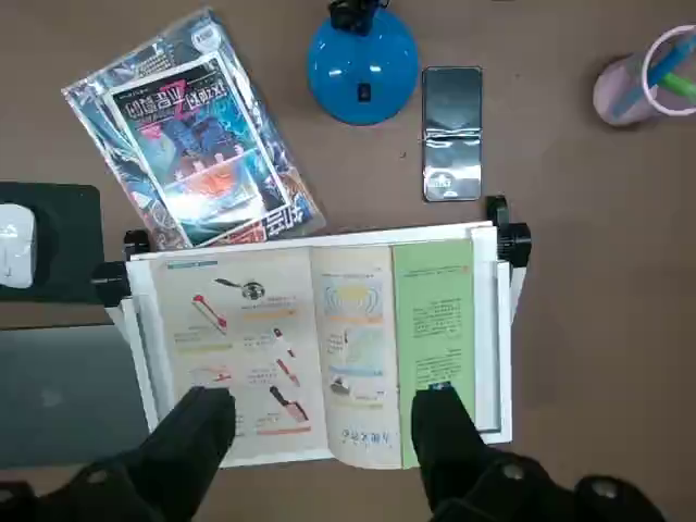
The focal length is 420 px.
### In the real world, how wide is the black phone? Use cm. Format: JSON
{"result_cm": 7.7}

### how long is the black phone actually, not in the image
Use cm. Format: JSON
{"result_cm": 16.8}

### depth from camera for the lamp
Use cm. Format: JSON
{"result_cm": 52.2}

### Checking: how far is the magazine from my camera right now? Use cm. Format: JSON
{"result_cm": 51.7}

